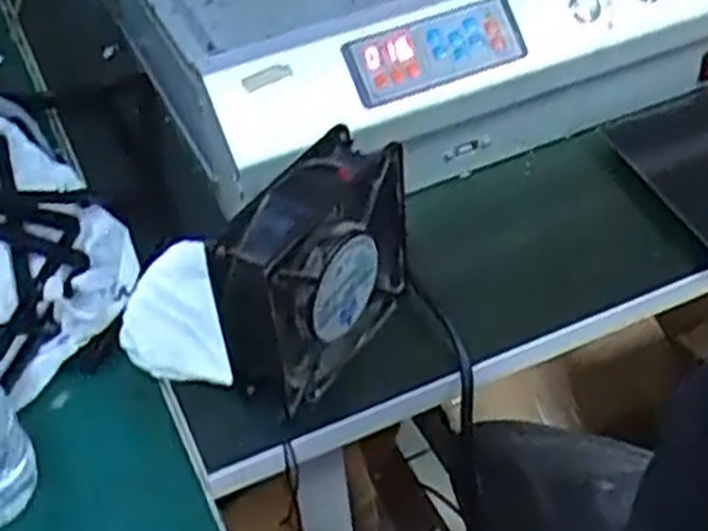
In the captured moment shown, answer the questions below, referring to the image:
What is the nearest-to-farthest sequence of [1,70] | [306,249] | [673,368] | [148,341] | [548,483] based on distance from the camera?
1. [306,249]
2. [148,341]
3. [1,70]
4. [548,483]
5. [673,368]

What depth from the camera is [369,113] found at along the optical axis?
554 mm

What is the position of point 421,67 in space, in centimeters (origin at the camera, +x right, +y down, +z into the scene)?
(4.1, -11.9, 56.1)

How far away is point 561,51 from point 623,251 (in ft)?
0.43

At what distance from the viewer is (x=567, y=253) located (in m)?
0.60

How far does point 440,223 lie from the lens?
24.66 inches

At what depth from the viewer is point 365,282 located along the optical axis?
0.50 metres

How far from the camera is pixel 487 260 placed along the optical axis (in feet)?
2.00

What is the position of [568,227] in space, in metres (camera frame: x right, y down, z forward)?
(0.141, -0.025, 0.616)

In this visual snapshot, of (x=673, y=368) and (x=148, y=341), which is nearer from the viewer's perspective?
(x=148, y=341)

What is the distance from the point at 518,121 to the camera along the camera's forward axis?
2.023 feet

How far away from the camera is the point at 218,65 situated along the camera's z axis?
0.53 metres

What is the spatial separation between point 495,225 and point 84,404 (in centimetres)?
28.9

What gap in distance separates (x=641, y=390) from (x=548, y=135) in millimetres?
531

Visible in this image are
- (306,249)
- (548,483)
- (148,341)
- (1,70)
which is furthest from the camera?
(548,483)

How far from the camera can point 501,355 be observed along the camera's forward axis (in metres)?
0.53

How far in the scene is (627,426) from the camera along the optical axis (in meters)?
1.08

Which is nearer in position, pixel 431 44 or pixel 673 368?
pixel 431 44

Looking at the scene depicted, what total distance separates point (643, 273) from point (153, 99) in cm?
37.9

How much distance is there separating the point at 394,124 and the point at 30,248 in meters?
0.24

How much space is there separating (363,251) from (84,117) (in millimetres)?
317

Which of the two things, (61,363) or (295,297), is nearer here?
(295,297)

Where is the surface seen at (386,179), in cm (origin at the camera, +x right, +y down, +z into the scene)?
(1.7, -4.5, 48.3)
